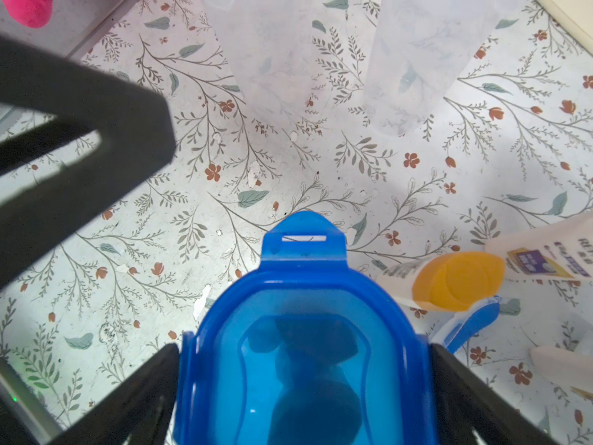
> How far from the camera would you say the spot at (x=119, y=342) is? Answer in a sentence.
The depth is 239 millimetres.
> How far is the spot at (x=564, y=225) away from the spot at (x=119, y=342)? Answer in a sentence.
It's about 361 millimetres.
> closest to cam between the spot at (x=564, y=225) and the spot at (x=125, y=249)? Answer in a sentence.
The nearer one is the spot at (x=564, y=225).
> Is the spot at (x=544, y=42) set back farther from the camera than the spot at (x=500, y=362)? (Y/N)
Y
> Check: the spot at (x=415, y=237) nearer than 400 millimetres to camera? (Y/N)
Y
